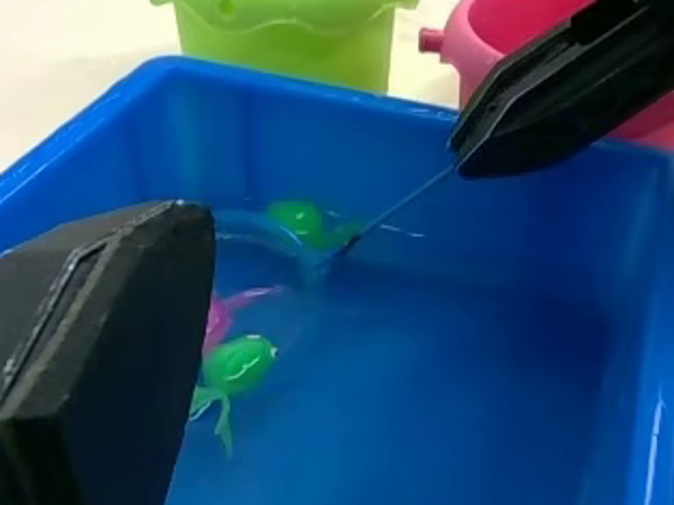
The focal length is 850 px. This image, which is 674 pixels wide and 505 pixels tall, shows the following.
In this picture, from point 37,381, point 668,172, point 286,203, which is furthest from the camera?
point 286,203

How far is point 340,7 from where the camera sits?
323 mm

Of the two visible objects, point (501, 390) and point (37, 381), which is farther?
point (501, 390)

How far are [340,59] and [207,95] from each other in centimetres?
5.5

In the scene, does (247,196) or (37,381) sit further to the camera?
(247,196)

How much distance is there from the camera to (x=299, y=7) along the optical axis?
0.32 metres

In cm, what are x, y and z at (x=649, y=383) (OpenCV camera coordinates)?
(7.4, 3.1, 19.3)

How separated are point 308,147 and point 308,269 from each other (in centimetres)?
4.6

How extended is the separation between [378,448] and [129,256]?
0.19 m

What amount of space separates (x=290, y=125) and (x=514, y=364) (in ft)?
0.39

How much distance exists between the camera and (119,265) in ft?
0.24

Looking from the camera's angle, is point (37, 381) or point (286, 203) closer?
point (37, 381)

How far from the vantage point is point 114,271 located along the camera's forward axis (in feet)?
0.24

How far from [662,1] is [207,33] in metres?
0.18

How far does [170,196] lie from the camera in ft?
1.08

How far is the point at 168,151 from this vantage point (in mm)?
324

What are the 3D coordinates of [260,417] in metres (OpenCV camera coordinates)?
(-0.023, 0.051, 0.265)

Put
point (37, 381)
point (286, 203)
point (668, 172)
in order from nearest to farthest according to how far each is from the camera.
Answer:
point (37, 381), point (668, 172), point (286, 203)

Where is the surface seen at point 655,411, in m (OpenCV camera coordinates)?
(0.073, 0.037, 0.186)

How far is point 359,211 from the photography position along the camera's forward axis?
31.6 cm

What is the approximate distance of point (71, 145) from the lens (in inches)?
10.79

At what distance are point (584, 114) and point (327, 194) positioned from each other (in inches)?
4.61

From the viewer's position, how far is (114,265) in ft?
0.24
